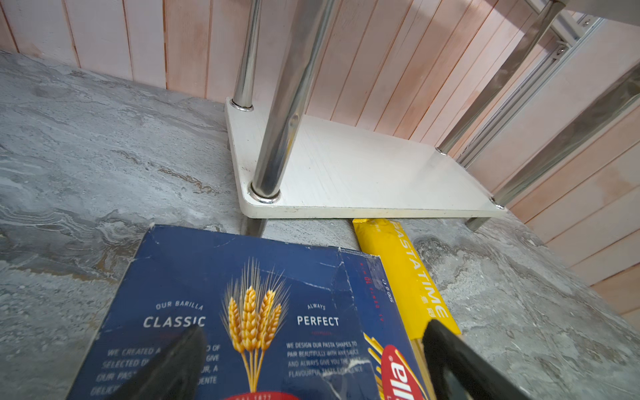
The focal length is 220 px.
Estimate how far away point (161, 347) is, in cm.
10.2
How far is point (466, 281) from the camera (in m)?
0.330
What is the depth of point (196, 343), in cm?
8.3
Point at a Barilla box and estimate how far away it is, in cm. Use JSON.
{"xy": [294, 310], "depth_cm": 13.6}
